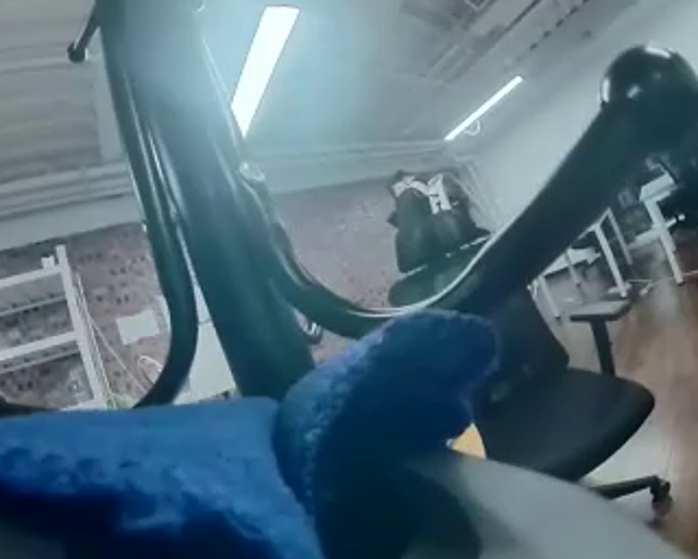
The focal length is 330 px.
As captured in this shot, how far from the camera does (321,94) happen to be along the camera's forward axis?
9.277 ft

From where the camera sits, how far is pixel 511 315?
3.994ft

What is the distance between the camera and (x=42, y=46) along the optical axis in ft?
3.66

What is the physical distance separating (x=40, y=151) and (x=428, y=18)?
357.0 centimetres

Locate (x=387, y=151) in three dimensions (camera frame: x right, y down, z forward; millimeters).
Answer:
(516, -1599, 4019)

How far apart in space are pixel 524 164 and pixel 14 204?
19.505ft

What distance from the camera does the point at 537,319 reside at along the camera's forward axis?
118.5cm

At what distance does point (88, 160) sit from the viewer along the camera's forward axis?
219.0 cm

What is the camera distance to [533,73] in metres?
3.75

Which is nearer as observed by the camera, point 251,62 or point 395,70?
point 251,62

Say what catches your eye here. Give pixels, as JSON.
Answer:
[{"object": "pole", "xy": [186, 212]}, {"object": "blue cloth", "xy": [199, 503]}]

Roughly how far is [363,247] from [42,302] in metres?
3.24

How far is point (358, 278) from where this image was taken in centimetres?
368.8

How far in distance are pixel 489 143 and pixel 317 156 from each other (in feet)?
10.05

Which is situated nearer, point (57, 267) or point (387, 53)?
point (57, 267)

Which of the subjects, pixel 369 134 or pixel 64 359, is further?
pixel 369 134

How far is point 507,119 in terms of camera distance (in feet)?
14.60

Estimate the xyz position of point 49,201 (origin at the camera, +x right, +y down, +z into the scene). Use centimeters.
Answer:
(-230.5, -57.5, 185.6)
